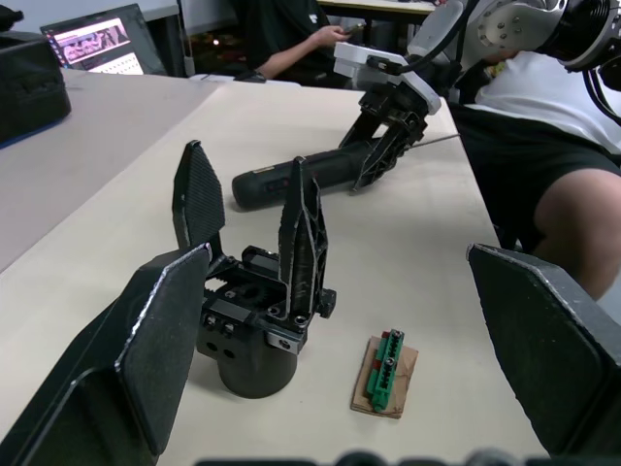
I'd like to know the distance between the person seen at (544, 165) and the surface at (165, 281). Use millimeters.
861
I'd like to know the distance between the surface at (585, 187) and the surface at (491, 281). Use millimeters.
710
I'd like to know the distance between the surface at (37, 125) and the surface at (468, 51). Use millimeters.
519
